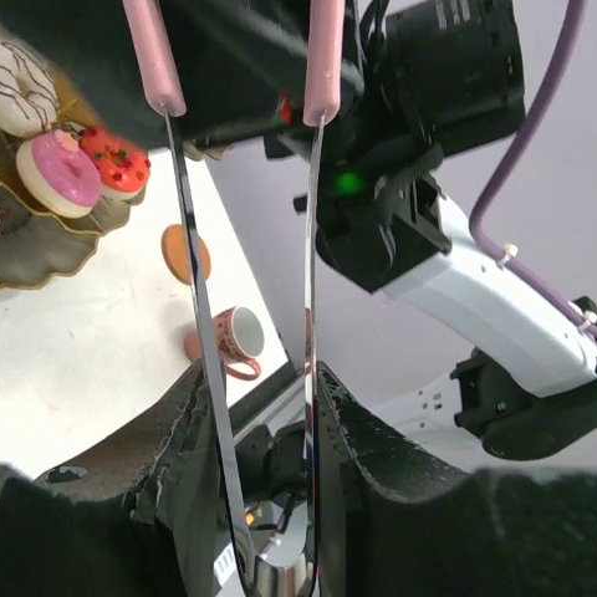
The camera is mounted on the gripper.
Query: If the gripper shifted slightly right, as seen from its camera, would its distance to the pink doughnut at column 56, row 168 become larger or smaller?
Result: Larger.
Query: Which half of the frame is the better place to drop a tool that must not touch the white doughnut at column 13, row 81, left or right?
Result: Right.
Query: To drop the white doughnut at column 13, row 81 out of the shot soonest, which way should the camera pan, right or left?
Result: Right.
